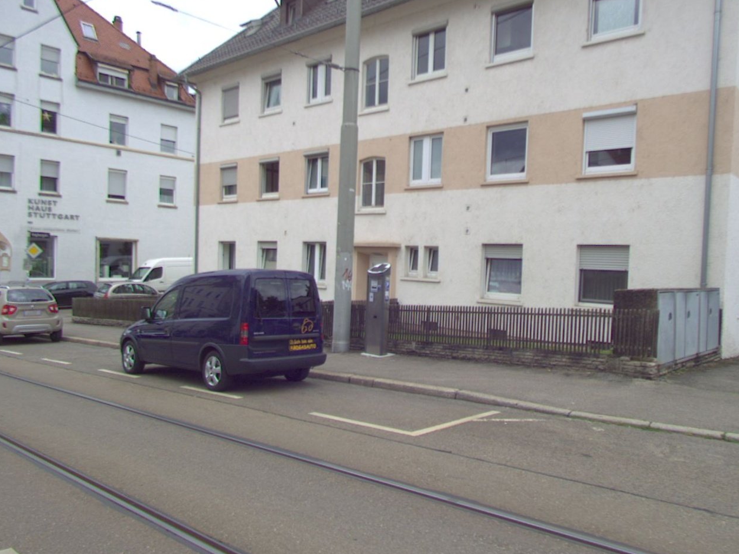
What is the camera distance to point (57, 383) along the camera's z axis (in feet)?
32.6

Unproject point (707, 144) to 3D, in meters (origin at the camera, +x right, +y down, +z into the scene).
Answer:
(6.59, -2.50, 11.23)

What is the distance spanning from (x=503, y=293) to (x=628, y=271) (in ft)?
10.6

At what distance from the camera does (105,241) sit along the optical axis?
3587 centimetres

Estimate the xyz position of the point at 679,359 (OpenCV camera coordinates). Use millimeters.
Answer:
(4795, 1247, 8920)

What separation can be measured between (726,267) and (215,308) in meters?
9.40

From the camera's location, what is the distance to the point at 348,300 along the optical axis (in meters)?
12.0

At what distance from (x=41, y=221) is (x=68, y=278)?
11.1 feet

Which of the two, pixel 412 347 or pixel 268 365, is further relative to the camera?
pixel 412 347

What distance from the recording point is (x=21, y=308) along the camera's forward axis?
16412mm

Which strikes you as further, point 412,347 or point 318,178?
point 318,178

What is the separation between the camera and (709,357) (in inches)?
402

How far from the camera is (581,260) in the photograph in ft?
43.0

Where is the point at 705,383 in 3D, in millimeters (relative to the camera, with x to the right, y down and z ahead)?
(4680, 1436, 8006)

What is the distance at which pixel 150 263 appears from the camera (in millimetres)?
35006

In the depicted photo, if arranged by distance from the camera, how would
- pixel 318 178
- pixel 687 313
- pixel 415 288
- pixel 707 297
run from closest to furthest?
pixel 687 313 < pixel 707 297 < pixel 415 288 < pixel 318 178

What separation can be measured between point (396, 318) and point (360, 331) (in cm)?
108

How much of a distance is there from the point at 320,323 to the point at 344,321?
9.17 ft

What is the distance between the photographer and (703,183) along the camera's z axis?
444 inches

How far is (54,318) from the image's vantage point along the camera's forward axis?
669 inches

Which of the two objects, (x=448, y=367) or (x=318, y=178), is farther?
(x=318, y=178)

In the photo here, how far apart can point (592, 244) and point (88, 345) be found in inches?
521

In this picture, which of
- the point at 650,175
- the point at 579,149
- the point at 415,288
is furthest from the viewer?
the point at 415,288
